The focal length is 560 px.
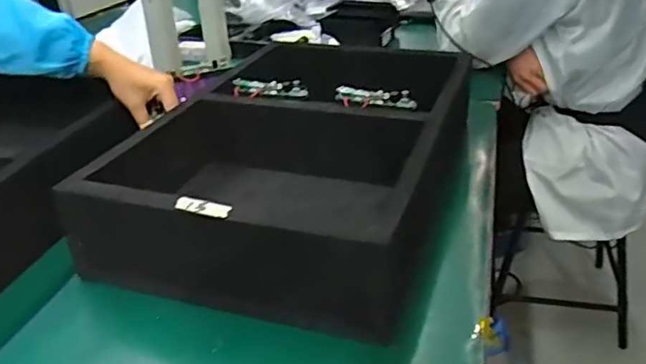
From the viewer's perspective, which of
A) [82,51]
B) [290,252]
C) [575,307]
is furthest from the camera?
[575,307]

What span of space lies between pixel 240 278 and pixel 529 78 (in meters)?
0.84

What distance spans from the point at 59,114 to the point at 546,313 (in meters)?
1.27

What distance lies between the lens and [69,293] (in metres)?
0.61

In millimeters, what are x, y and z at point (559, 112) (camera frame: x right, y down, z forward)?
(517, -151, 1228)

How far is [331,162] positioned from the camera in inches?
30.73

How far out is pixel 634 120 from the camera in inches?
47.05

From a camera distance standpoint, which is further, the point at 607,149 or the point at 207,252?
the point at 607,149

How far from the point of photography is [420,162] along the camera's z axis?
0.60m

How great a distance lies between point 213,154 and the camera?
0.83 metres

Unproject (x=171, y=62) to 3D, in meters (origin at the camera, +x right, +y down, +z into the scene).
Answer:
(-0.283, -0.223, 1.052)

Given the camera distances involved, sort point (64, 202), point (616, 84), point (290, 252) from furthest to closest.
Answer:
point (616, 84) > point (64, 202) > point (290, 252)

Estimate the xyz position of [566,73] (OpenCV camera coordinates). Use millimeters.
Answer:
(487, -217, 1123)

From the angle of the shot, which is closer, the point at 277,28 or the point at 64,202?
the point at 64,202

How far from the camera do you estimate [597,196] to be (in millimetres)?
1203

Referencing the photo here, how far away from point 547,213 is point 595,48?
0.36 meters

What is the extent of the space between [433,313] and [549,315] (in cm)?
109.8

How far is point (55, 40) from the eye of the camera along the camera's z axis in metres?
0.74

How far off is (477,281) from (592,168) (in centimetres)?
73.7

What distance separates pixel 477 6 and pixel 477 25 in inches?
1.42

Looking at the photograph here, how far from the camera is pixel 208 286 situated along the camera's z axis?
55.7cm

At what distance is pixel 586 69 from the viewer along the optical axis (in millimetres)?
1109

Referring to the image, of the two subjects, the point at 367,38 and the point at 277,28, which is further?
the point at 277,28
